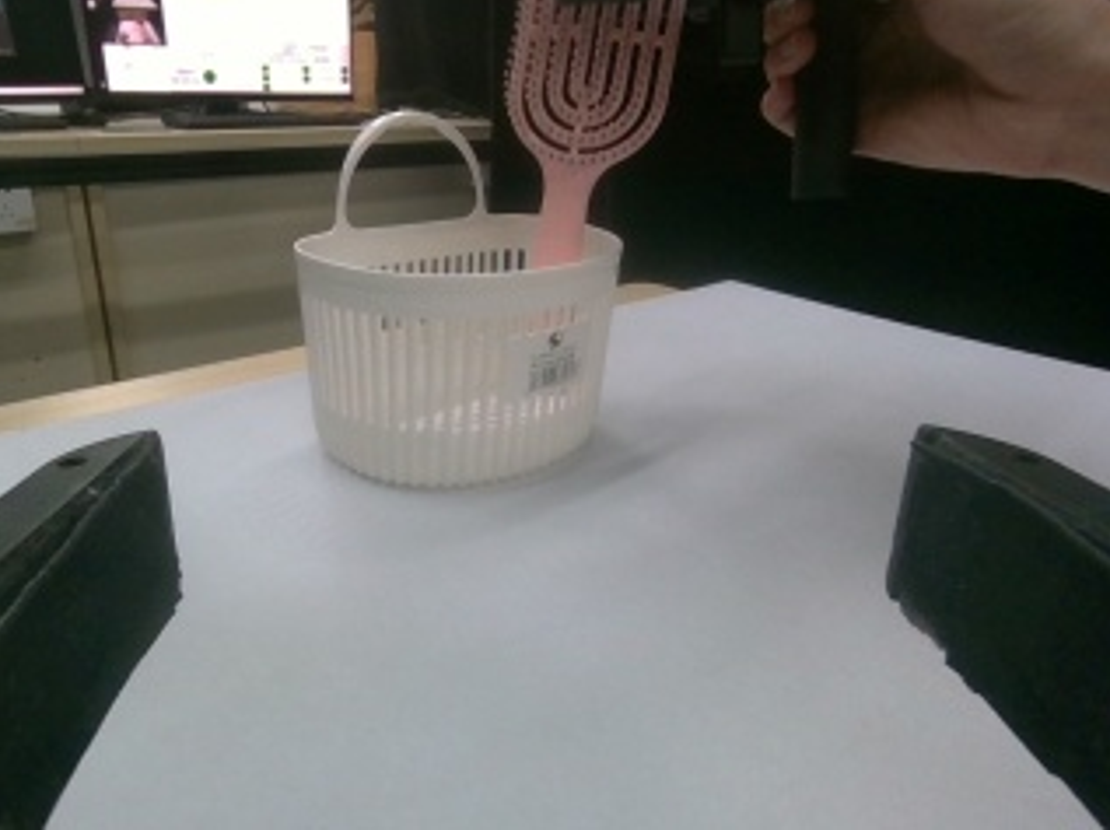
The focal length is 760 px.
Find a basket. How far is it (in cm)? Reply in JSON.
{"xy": [460, 351], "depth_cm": 31.3}
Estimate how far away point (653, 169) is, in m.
1.463
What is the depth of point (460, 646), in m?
0.251
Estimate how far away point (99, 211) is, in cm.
138.3
